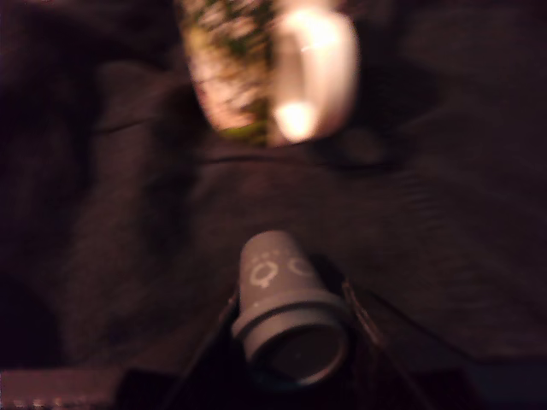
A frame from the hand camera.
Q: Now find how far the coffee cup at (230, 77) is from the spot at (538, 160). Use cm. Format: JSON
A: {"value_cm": 17.0}
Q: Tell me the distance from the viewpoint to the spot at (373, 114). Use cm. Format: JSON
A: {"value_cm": 22.6}
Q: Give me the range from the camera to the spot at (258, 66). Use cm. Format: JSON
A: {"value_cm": 15.5}
